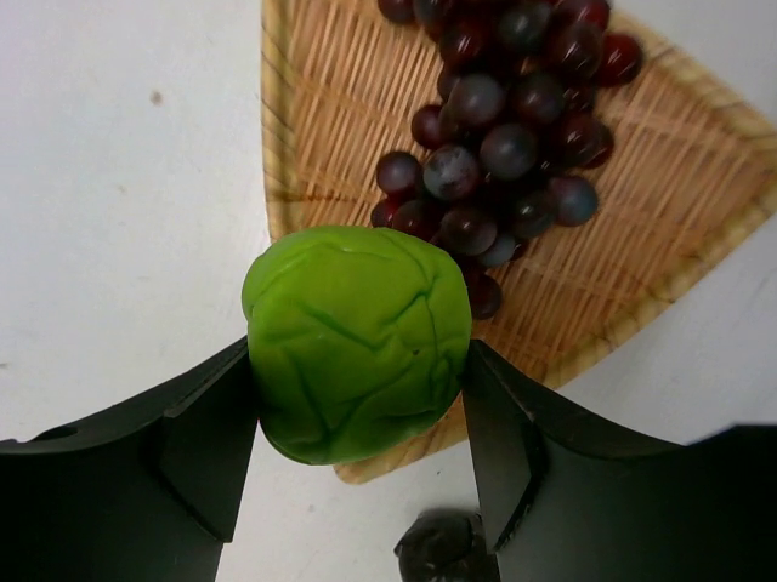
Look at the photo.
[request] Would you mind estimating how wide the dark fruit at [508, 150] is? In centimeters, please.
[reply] 1.9 cm.
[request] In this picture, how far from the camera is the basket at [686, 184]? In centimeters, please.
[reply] 20.1 cm.
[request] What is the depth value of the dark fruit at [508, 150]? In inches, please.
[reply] 6.5 in.
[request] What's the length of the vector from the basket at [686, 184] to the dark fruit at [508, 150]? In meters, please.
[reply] 0.094 m.
